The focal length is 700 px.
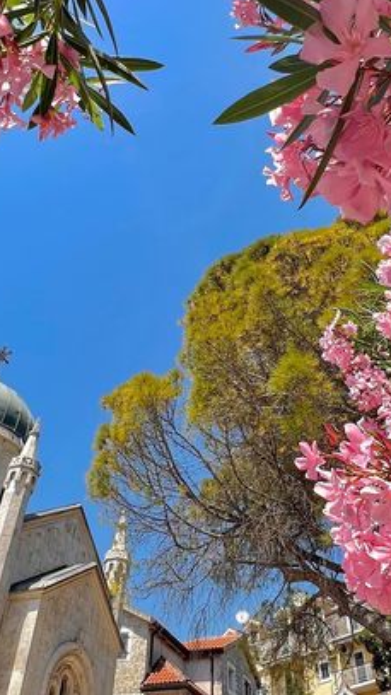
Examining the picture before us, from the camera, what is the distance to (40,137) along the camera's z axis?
2.31m

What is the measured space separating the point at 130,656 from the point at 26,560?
26.3 feet

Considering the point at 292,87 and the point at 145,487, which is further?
the point at 145,487

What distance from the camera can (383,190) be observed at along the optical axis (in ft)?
4.92

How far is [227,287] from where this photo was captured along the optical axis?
10.5 meters

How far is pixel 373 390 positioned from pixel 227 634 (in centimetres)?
2146

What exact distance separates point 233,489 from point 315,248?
342 centimetres

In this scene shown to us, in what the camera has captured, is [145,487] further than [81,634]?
No

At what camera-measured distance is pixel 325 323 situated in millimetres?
8331

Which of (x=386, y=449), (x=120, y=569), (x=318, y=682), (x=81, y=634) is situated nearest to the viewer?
(x=386, y=449)

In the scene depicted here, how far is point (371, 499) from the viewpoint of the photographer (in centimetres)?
249

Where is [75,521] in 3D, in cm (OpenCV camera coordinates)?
(-266, 376, 1625)

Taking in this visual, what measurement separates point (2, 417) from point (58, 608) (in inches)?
307

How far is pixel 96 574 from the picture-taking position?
50.3 ft

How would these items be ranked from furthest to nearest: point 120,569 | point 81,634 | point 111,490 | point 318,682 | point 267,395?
1. point 318,682
2. point 120,569
3. point 81,634
4. point 111,490
5. point 267,395

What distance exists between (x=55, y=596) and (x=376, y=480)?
12.3 m

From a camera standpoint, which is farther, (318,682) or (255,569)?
(318,682)

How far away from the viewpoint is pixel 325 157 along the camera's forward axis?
53.2 inches

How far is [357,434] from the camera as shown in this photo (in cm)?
275

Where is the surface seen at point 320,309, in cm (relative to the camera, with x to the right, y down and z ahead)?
(161, -52, 908)

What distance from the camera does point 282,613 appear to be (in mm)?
10244

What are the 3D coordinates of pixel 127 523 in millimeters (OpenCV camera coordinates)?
(-988, 2466, 10558)

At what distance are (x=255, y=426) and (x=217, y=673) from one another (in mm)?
16639
